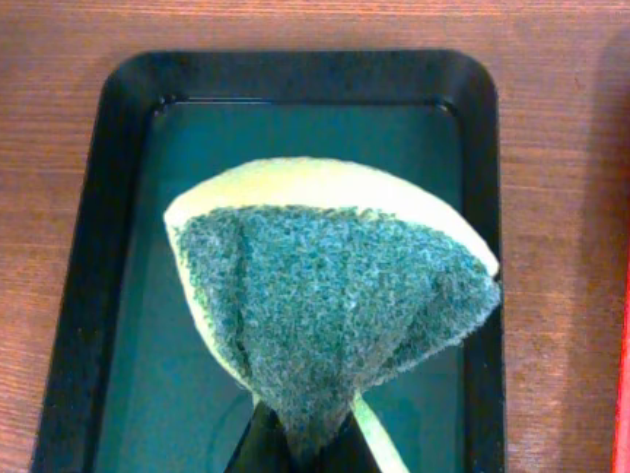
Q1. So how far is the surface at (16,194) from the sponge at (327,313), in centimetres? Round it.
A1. 27 centimetres

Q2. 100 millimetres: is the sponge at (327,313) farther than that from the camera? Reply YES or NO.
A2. NO

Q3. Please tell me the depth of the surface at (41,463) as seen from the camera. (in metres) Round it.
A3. 0.19 metres

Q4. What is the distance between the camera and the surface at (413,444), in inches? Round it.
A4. 8 inches

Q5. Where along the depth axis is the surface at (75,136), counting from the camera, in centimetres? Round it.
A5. 28 centimetres

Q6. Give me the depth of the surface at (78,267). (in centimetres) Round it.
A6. 21 centimetres

